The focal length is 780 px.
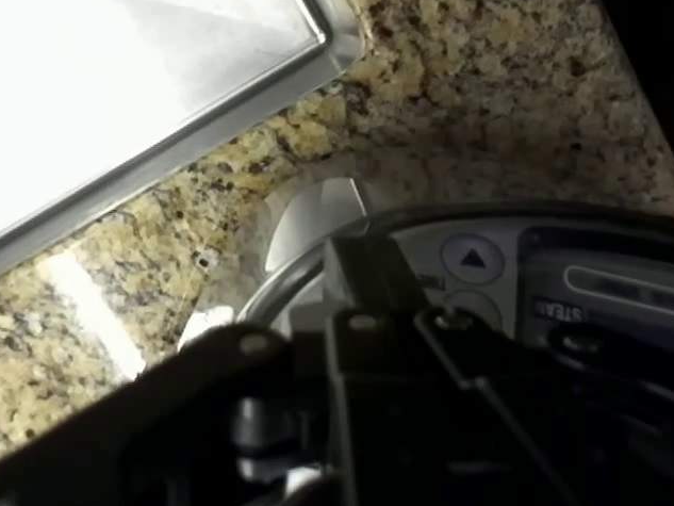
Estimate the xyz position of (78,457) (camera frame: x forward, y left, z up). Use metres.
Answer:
(0.093, 0.031, -0.025)

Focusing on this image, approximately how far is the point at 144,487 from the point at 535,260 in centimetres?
13.5

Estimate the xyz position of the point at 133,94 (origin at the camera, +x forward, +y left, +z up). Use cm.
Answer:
(46.8, 12.6, 9.9)

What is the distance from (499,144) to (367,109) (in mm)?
60

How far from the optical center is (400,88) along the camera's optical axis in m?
0.34

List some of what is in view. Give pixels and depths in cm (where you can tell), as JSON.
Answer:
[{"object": "arrow button", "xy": [473, 258], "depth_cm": 19.9}, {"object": "sink", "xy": [318, 48]}]

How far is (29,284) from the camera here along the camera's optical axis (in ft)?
1.12

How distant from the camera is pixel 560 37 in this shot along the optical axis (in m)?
0.34

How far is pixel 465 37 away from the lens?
33.9cm

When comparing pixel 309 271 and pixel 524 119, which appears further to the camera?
pixel 524 119

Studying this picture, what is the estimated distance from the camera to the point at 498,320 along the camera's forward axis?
0.19m

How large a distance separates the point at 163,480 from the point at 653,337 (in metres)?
0.15

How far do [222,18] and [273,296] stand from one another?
11.87 inches

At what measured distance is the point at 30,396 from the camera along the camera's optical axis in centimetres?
35.8

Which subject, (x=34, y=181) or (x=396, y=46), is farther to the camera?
(x=34, y=181)

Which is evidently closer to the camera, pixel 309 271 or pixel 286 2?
pixel 309 271

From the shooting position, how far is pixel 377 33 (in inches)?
13.12

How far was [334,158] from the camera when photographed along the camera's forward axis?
13.57 inches
